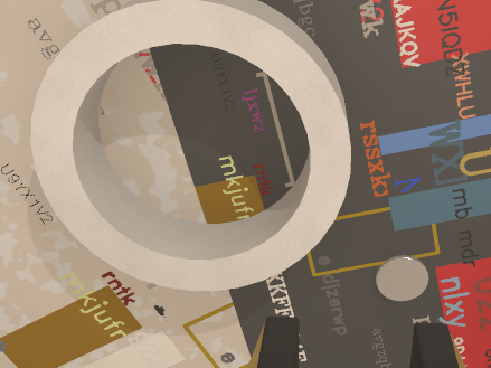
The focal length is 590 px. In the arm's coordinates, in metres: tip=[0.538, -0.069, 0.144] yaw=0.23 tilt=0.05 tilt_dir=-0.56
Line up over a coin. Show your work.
Coin: pixel (402, 277)
Where the gripper would land: (346, 249)
Gap right in the image: about 0.022 m
Gap up in the image: about -0.011 m
Image right, in the arm's axes = (cos(yaw), sin(yaw)) = (cos(0.23), sin(0.23)) = (0.974, 0.228)
Image up, in the arm's axes = (-sin(yaw), cos(yaw)) = (-0.228, 0.974)
Move = gap right * image right + gap up * image up = 0.022 * (0.974, 0.228) + (-0.011) * (-0.228, 0.974) = (0.024, -0.006) m
Target = tip + move = (0.538, -0.069) + (0.024, -0.006) = (0.562, -0.075) m
Distance to move = sqrt(0.024^2 + (-0.006)^2) = 0.025 m
Lined up to begin with (within 0.02 m)? 0.025 >= 0.02, so no
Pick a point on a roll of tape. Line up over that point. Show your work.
Roll of tape: pixel (145, 227)
Where the gripper would land: (346, 249)
Gap right in the image: about -0.073 m
Gap up in the image: about 0.016 m
Image right, in the arm's axes = (cos(yaw), sin(yaw)) = (cos(0.23), sin(0.23)) = (0.974, 0.228)
Image up, in the arm's axes = (-sin(yaw), cos(yaw)) = (-0.228, 0.974)
Move = gap right * image right + gap up * image up = -0.073 * (0.974, 0.228) + 0.016 * (-0.228, 0.974) = (-0.075, -0.001) m
Target = tip + move = (0.538, -0.069) + (-0.075, -0.001) = (0.463, -0.070) m
Distance to move = sqrt((-0.075)^2 + (-0.001)^2) = 0.075 m
Lined up to begin with (within 0.02 m)? 0.075 >= 0.02, so no
